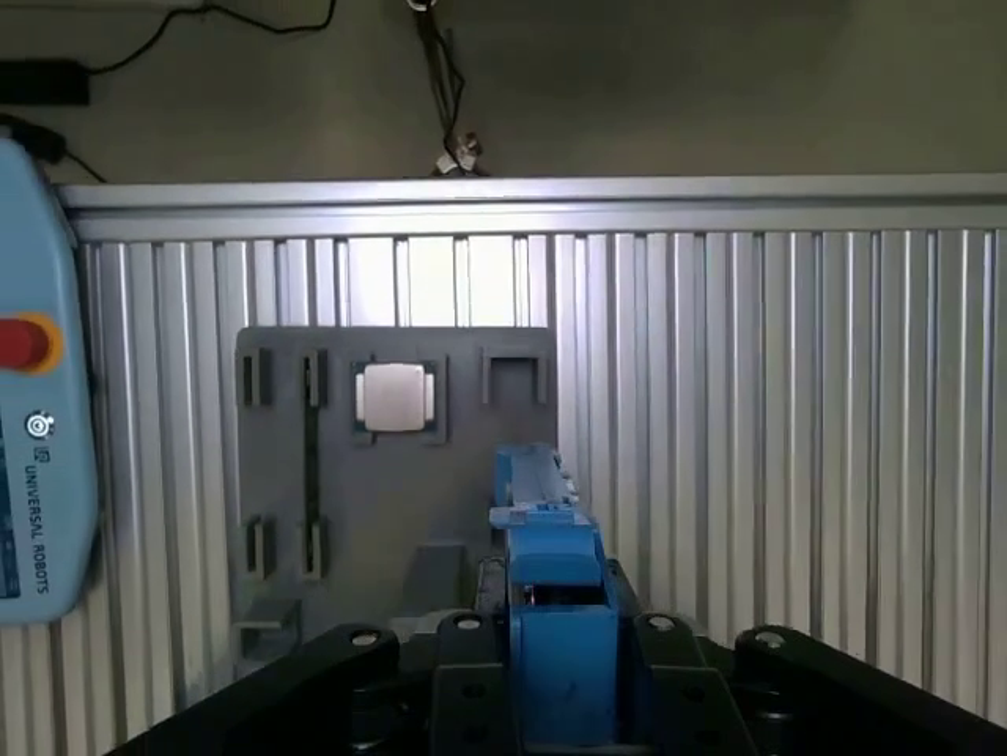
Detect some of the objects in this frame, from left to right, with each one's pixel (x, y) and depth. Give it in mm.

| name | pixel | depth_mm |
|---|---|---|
| black power adapter | [33, 81] | 1185 |
| gray plastic board | [335, 512] | 406 |
| white square block | [390, 397] | 390 |

